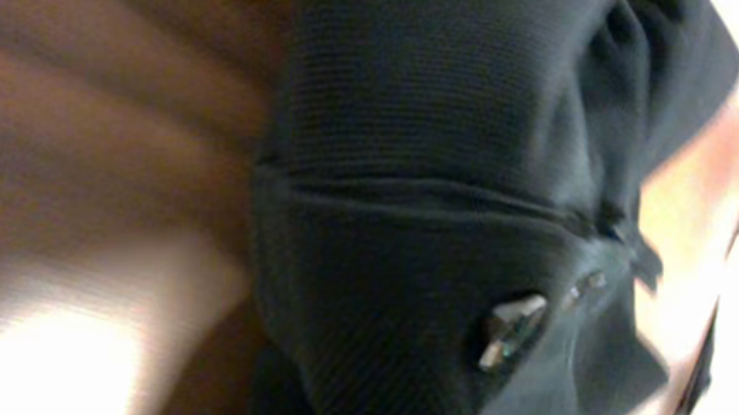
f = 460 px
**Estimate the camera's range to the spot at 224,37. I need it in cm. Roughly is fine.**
That's 10 cm.

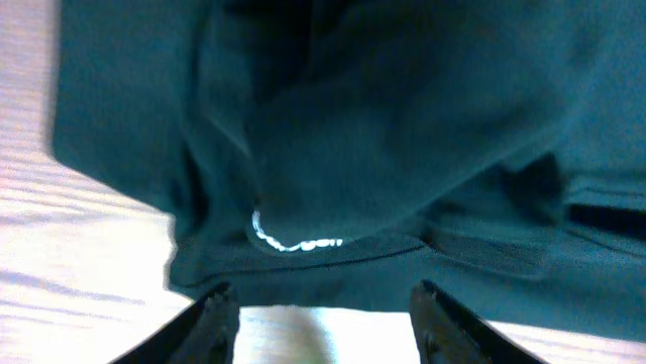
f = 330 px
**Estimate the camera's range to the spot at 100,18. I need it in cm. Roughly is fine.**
That's 15 cm.

